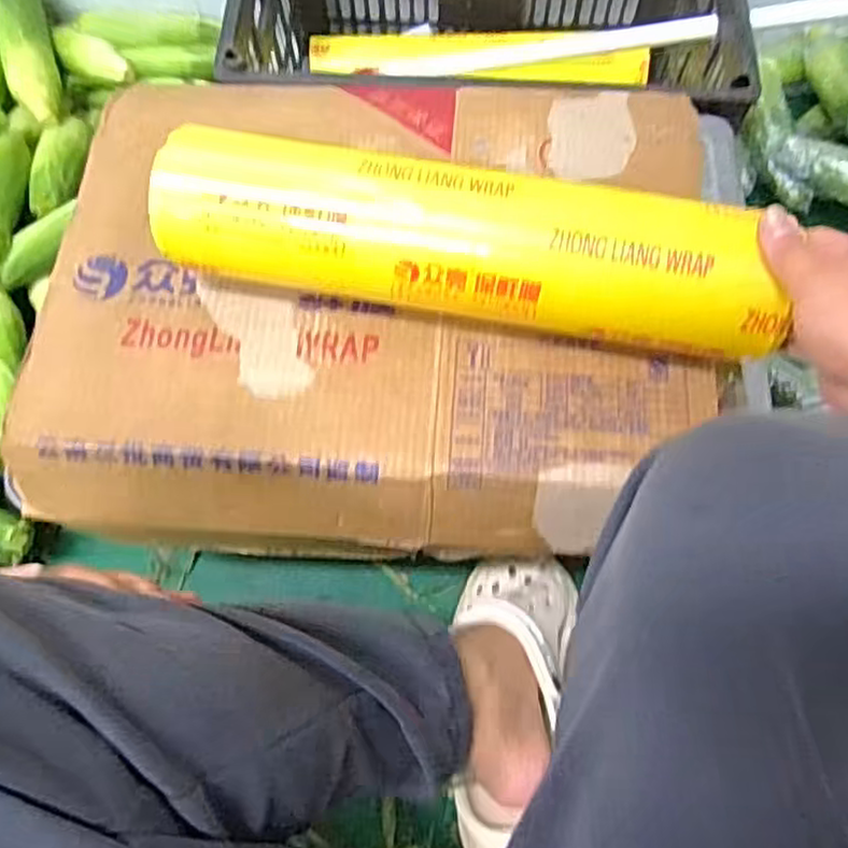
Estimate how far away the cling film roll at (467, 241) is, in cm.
47.2
